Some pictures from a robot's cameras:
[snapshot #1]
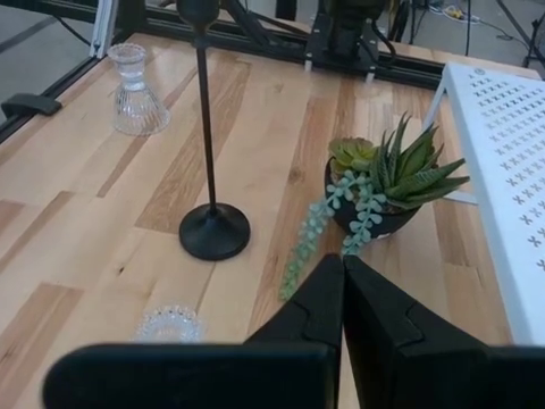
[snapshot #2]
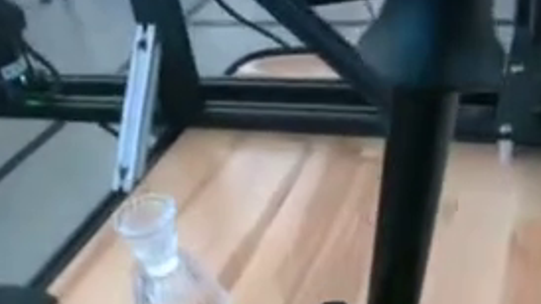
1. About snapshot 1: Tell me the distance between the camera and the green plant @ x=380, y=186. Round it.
roughly 32 centimeters
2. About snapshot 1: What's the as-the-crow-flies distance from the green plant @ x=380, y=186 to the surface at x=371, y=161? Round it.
roughly 3 centimeters
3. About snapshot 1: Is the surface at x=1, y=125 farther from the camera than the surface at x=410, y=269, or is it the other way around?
the surface at x=1, y=125
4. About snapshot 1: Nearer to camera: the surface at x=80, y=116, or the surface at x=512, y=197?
the surface at x=512, y=197
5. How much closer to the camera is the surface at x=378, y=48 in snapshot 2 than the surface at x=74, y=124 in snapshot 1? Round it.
40 centimeters
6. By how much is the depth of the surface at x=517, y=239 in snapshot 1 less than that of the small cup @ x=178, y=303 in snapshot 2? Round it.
21 centimeters
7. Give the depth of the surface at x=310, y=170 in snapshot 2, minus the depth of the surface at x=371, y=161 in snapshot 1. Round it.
21 centimeters
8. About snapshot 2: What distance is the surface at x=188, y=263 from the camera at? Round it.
roughly 40 centimeters
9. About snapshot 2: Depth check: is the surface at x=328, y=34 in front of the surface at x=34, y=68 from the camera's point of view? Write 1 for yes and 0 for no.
1
